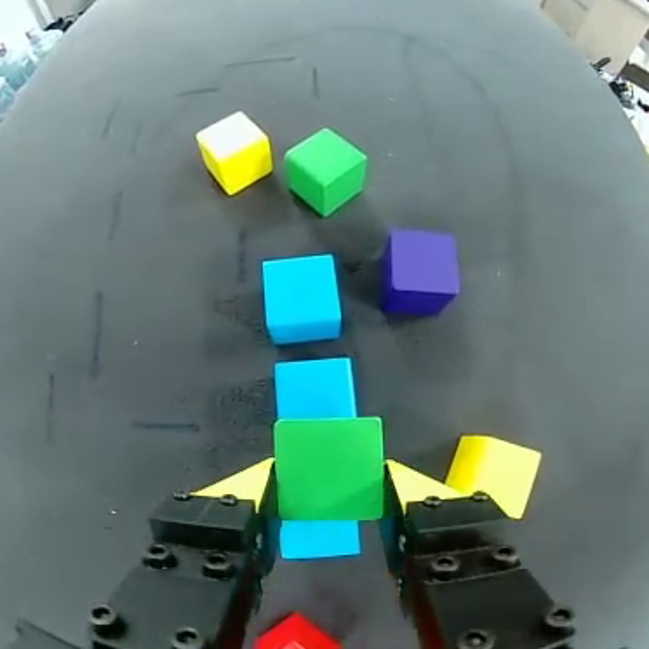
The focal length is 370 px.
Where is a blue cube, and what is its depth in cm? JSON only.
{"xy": [300, 284], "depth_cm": 15.1}
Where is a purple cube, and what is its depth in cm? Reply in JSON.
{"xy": [420, 261], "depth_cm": 15.5}
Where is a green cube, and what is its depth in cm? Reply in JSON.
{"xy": [326, 458], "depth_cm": 10.1}
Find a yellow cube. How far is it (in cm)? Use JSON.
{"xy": [234, 145], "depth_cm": 17.0}
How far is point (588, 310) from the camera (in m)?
0.186
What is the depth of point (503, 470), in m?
0.131
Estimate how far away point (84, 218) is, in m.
0.192
